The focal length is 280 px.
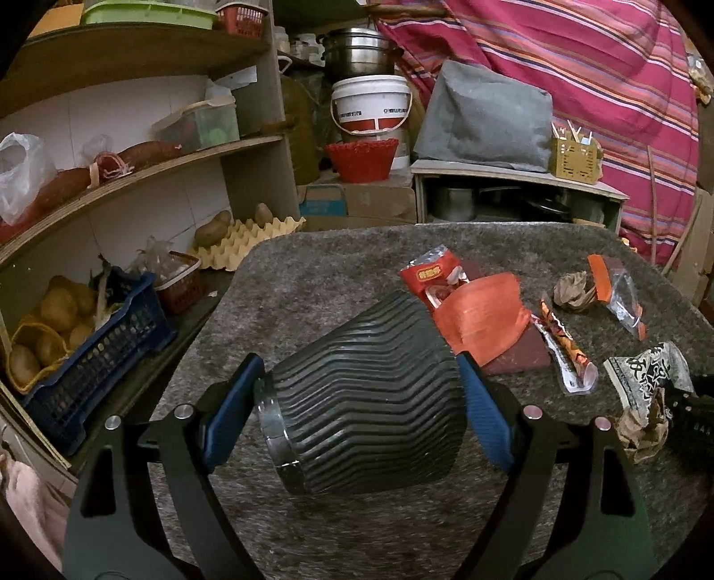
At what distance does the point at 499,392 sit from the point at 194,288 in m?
0.576

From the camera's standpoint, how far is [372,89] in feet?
2.547

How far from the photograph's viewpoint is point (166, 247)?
19.78 inches

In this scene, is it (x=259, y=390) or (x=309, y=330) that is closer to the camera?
(x=259, y=390)

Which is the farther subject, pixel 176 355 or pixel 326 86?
pixel 326 86

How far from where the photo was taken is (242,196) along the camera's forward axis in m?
0.815

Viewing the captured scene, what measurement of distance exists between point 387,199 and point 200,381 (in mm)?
632

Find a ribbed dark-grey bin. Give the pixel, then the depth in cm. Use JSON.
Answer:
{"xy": [366, 397], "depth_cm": 8.5}

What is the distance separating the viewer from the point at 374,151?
0.729m

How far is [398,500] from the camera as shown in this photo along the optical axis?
12.9cm

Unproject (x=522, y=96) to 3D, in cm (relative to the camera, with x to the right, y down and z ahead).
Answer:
(52.0, -59.4, 59.8)

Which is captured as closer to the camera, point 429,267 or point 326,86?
point 429,267

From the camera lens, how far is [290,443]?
0.075 meters

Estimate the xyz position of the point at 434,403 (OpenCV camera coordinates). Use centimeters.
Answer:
(2.7, 4.2, 8.8)

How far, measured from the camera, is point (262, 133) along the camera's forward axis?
663mm

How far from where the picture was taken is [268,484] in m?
0.141

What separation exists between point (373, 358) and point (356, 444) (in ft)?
0.100

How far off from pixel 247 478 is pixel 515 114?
100.4 cm
